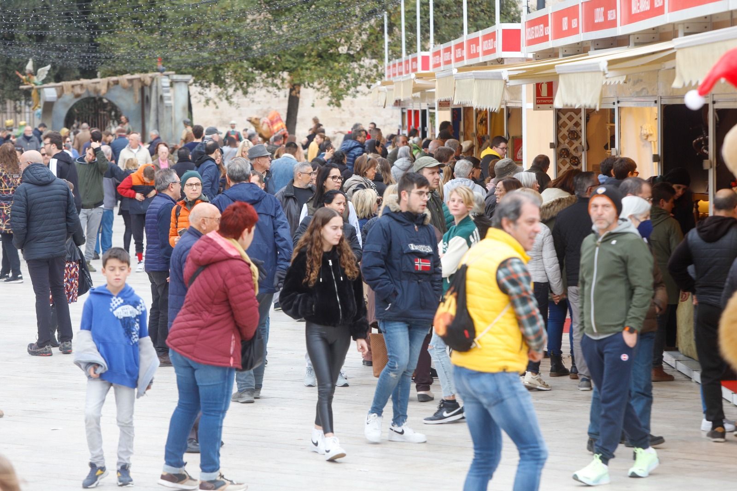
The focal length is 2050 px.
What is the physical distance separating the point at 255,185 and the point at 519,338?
704 cm

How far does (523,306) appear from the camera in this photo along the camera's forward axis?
358 inches

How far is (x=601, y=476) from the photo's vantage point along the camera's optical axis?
11625mm

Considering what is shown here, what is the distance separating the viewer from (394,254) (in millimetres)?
13102

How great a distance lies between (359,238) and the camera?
17453 millimetres

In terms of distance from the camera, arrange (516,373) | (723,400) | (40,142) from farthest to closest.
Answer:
(40,142)
(723,400)
(516,373)

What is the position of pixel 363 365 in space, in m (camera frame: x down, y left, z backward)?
(1.08, 0.04, -18.55)

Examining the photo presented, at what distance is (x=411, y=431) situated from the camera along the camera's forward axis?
13.6 m

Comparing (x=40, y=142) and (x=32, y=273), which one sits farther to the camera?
(x=40, y=142)

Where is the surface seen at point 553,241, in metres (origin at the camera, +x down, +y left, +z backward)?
(-0.03, -1.44, -15.97)

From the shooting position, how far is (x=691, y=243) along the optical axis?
1341 cm

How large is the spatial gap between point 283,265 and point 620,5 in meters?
5.77

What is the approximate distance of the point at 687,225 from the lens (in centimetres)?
1823

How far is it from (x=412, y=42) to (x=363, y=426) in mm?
55643

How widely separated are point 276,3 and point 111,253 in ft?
186

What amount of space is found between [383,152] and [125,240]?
35.6 feet

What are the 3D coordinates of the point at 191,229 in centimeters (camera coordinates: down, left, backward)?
(-10, 116, -1346)

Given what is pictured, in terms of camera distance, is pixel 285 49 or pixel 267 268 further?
pixel 285 49

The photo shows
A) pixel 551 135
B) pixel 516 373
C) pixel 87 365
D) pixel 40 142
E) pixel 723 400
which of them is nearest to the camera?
pixel 516 373

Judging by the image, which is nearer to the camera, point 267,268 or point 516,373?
point 516,373

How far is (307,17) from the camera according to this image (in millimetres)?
66125

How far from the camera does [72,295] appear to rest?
19875mm

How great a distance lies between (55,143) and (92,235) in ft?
14.1
